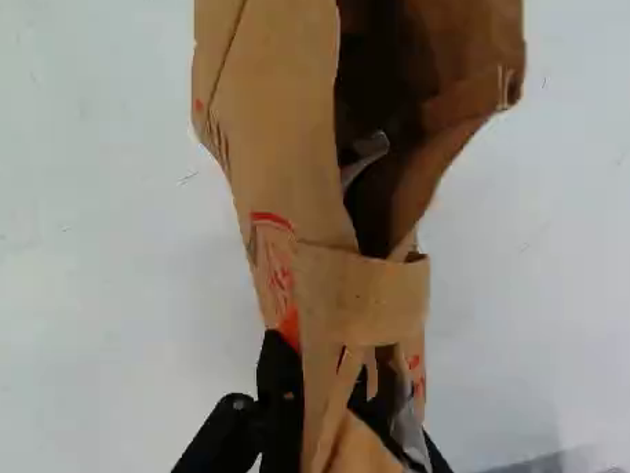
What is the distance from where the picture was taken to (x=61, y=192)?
0.403m

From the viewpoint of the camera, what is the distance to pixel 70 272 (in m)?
0.417

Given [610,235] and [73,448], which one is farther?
[73,448]

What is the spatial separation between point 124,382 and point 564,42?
2.216ft

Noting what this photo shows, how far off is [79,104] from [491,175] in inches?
18.98

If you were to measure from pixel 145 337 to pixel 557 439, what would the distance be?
588mm

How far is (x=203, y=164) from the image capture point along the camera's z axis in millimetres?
395

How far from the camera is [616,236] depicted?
15.67 inches

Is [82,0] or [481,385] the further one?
[481,385]

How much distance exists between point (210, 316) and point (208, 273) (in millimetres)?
58

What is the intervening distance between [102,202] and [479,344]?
50.8 cm

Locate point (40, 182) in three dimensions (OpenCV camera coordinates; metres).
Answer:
(-0.335, -0.065, 0.401)

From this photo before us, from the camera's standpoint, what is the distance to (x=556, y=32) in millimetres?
367

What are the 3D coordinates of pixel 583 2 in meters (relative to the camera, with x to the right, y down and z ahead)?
(0.282, -0.245, 0.362)

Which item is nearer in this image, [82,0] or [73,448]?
[82,0]

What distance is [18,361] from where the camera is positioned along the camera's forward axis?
43.6 cm

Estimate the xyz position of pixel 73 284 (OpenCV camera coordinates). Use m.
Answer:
(-0.315, 0.063, 0.419)

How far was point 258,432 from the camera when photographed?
0.384 feet

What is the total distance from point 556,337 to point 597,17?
1.202ft

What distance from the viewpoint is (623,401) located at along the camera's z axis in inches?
16.74

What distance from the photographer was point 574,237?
39.9 cm
